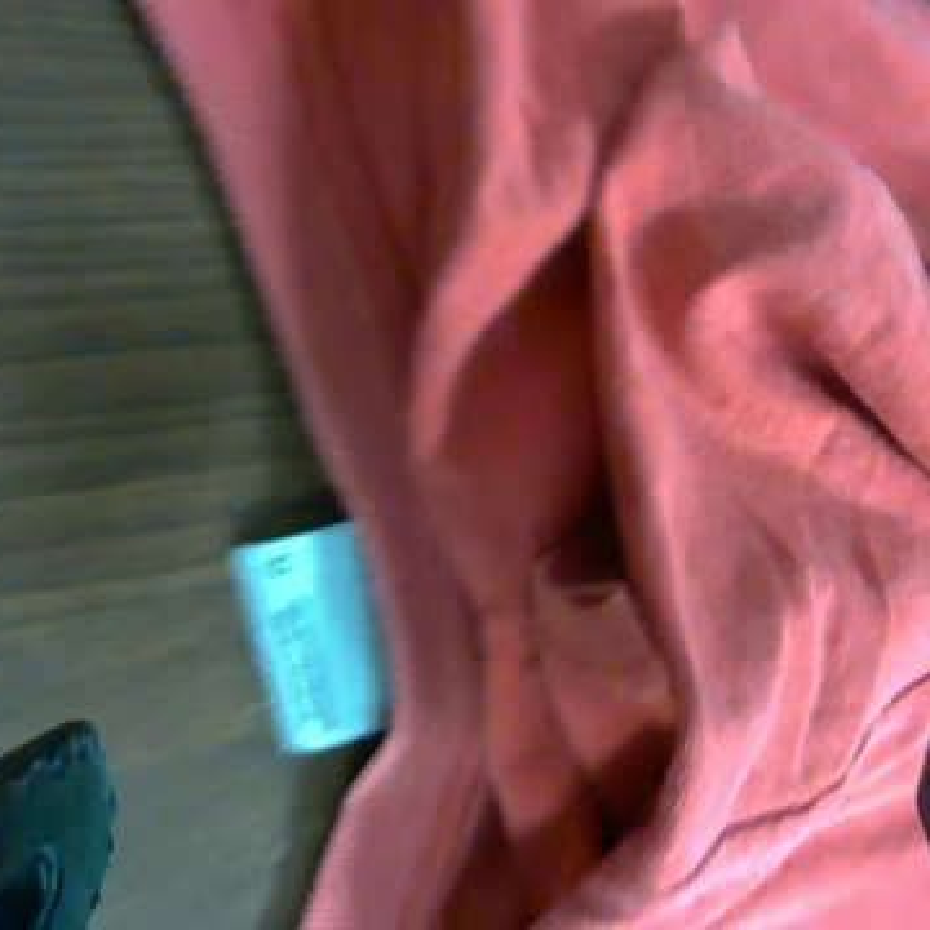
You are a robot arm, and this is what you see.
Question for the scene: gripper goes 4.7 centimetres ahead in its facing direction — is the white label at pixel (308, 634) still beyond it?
No.

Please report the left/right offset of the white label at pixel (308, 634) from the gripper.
It comes to 1.3 inches left.

